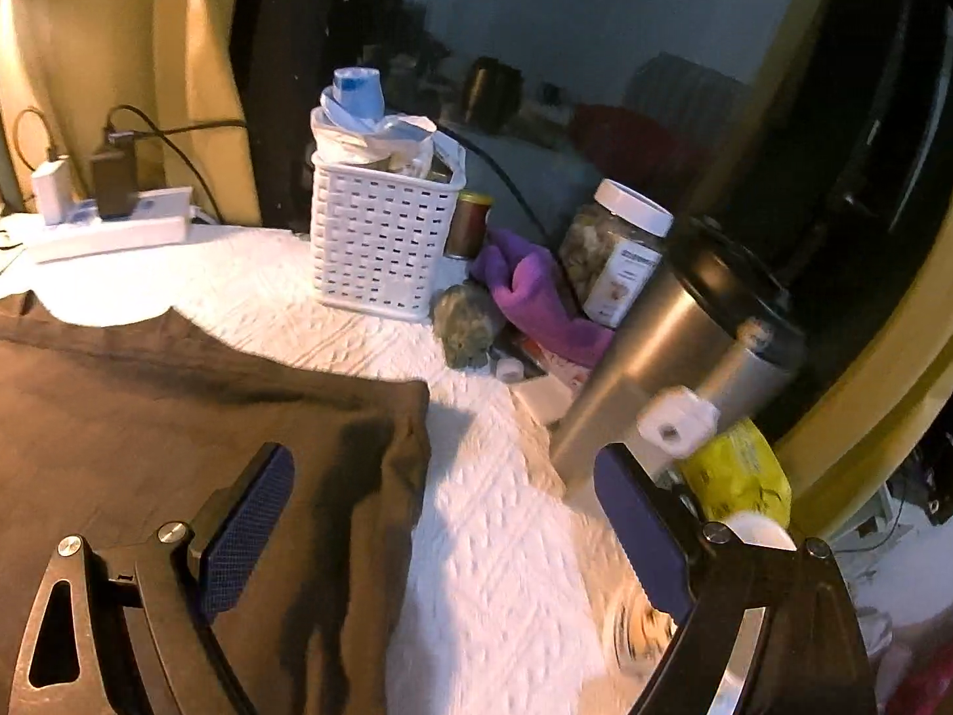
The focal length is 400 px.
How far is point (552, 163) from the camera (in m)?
0.46
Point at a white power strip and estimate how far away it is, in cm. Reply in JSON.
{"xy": [161, 218], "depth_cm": 28.7}
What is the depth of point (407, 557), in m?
0.18
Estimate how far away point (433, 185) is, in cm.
23.0
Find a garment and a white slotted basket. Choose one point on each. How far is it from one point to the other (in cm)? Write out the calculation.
Garment: at (150, 416), depth ≈ 18.7 cm
White slotted basket: at (380, 226), depth ≈ 25.3 cm
Gap in the image plane ≈ 17.5 cm
Depth gap = 25.3 − 18.7 = 6.6 cm
Total distance = √(gap in the image plane² + depth gap²) = √(17.5² + 6.6²) = 18.7 cm
